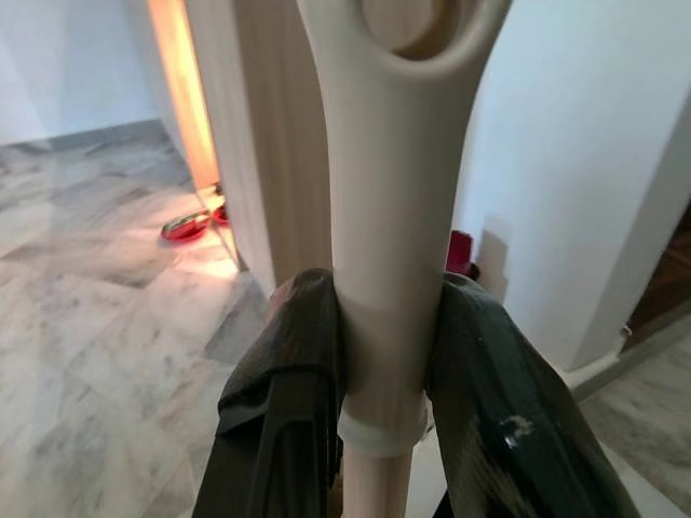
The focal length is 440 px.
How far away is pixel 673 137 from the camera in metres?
0.591

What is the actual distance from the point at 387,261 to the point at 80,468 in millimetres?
1011

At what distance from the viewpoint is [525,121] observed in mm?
777

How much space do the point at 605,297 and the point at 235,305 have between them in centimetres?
86.5

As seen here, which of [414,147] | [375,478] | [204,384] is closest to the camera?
[414,147]

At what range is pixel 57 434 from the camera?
0.899 metres

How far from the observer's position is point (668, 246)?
105.8cm

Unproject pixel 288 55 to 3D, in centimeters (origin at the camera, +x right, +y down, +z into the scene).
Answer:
(-9.5, -33.2, 73.1)

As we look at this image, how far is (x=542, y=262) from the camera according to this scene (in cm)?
83.0

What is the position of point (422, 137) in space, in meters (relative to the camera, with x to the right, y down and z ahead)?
(0.011, -0.017, 0.063)

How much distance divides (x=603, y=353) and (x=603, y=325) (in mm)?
102

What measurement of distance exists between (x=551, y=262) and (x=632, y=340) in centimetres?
25.7

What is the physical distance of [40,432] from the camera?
2.971 ft

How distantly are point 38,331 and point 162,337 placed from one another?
0.341 m

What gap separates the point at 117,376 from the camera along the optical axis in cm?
101.3

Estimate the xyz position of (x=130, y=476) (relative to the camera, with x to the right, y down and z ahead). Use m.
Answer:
(-0.405, 0.414, 0.826)

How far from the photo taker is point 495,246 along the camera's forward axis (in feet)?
3.038

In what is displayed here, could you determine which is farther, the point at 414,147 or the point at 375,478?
the point at 375,478

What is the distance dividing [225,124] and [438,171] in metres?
0.931

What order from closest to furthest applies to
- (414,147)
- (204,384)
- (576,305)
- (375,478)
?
(414,147)
(375,478)
(576,305)
(204,384)

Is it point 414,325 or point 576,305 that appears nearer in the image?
point 414,325

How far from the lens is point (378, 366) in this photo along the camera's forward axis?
8.5cm
